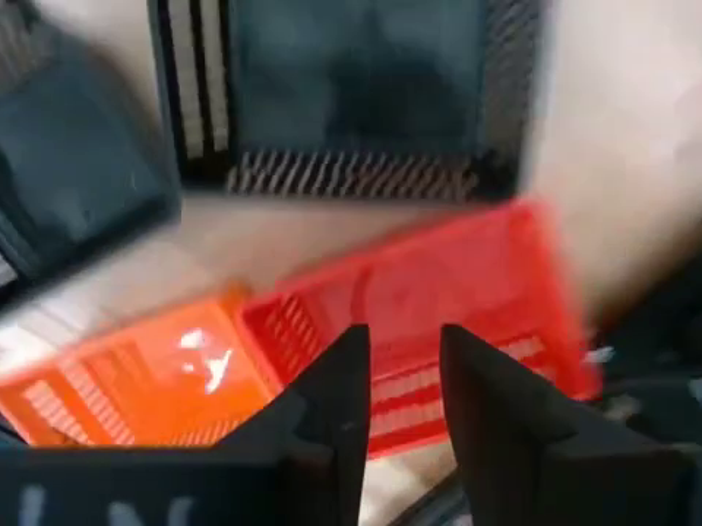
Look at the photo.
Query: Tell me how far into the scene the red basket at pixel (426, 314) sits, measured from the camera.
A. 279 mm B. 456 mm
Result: A. 279 mm
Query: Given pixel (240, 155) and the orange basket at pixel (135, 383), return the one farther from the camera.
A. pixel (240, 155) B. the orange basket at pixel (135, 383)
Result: B. the orange basket at pixel (135, 383)
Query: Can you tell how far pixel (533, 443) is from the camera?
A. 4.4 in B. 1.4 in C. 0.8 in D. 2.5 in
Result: D. 2.5 in
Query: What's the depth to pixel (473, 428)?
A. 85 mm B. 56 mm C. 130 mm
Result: A. 85 mm
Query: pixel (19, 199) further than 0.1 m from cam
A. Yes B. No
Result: A. Yes
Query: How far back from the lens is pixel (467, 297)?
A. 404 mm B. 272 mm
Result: B. 272 mm
